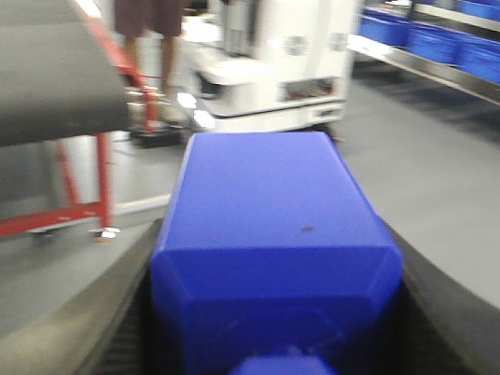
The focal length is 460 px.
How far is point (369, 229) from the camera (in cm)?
9.7
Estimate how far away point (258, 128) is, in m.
2.100
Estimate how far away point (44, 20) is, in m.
1.354
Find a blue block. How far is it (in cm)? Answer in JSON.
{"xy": [276, 258], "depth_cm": 9.1}
